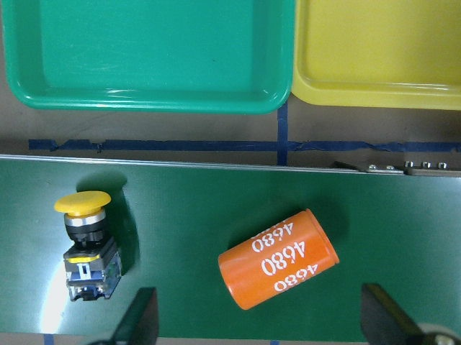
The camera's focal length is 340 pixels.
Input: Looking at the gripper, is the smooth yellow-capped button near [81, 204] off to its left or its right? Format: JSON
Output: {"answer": "left"}
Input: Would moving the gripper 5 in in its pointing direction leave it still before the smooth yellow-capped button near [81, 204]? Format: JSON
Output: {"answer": false}
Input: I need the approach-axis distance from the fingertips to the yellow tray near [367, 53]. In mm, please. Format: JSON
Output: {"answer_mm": 178}
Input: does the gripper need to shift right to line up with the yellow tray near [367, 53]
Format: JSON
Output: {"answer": true}
